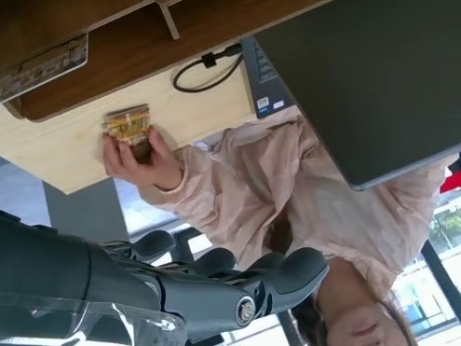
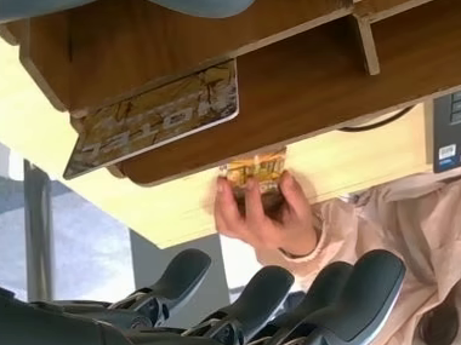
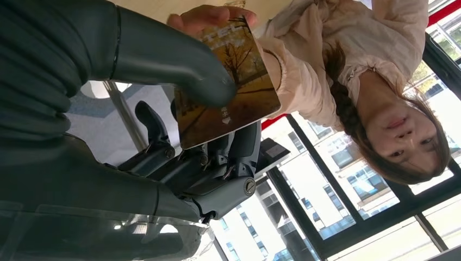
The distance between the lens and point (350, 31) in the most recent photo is seven hundred twenty-three millimetres.
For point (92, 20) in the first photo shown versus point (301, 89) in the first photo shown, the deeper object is point (301, 89) in the first photo shown.
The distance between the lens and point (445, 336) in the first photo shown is three thousand six hundred forty-eight millimetres.
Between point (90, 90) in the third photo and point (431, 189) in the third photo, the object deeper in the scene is point (431, 189) in the third photo.
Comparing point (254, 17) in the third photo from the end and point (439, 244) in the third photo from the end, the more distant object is point (439, 244) in the third photo from the end.
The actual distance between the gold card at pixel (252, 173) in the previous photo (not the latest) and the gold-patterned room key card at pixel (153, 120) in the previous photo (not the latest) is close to three hundred thirty-five millimetres.
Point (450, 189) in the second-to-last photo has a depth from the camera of eight hundred nine millimetres.
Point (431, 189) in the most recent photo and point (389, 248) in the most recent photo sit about nine hundred sixty-two millimetres from each other.
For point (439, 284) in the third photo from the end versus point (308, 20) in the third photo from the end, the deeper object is point (439, 284) in the third photo from the end.
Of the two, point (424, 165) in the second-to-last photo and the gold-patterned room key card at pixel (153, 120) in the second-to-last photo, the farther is point (424, 165) in the second-to-last photo.
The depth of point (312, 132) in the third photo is three thousand eight hundred fifty-three millimetres.
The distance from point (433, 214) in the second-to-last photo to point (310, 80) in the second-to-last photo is six hundred ninety-three millimetres.
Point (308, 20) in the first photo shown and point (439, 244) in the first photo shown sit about four thousand one hundred twenty-two millimetres from each other.
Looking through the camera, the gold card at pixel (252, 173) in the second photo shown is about four hundred ninety-four millimetres away.
